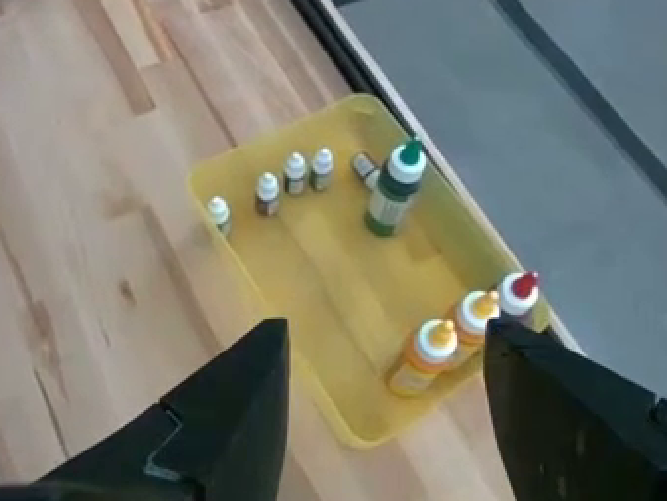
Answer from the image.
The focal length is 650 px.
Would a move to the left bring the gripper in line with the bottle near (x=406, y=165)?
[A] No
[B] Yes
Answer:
A
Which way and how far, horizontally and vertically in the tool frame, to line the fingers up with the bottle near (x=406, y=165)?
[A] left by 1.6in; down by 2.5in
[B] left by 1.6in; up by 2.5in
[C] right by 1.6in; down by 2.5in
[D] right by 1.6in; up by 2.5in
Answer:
C
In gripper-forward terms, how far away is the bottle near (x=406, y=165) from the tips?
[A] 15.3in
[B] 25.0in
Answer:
A
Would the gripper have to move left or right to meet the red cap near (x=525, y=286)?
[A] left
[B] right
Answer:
B
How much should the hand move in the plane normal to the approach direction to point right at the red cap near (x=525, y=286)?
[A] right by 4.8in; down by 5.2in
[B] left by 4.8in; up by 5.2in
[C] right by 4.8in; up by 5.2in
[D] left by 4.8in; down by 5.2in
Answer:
A
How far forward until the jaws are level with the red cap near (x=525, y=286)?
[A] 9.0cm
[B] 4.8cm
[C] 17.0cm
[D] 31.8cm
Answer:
D
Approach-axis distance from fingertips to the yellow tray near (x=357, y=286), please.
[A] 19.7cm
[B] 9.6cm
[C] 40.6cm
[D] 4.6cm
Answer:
C
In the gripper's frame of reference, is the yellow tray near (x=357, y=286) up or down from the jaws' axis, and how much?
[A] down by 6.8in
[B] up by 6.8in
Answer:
A
